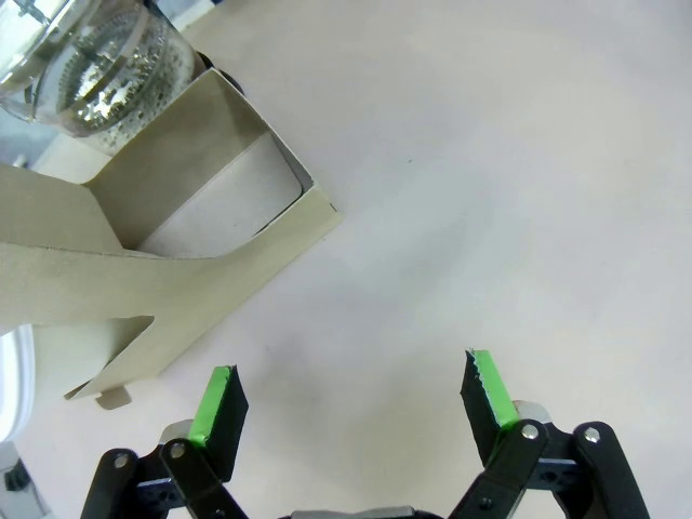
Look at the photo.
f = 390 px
Give the depth of the surface at [667, 171] relative to the camera.
Answer:
The range from the camera to the surface at [667, 171] is 21.4 cm.
Depth reading at the surface at [362, 128]?
Answer:
The scene depth at the surface at [362, 128] is 24.7 cm.
Using depth, how far is the surface at [290, 134] from the surface at [362, 128]?
Answer:
The straight-line distance between the surface at [290, 134] and the surface at [362, 128] is 4.9 cm.
From where this photo was taken, how far away is the surface at [321, 416]?
Answer:
The scene depth at the surface at [321, 416] is 23.6 cm.
Which is closest to the camera between the surface at [142, 205] and the surface at [248, 163]?
Answer:
Comparing the surface at [142, 205] and the surface at [248, 163], the smaller distance from the camera belongs to the surface at [142, 205].
What's the depth of the surface at [644, 436] in this frame?
Answer:
From where the picture was taken, the surface at [644, 436] is about 20.3 cm away.
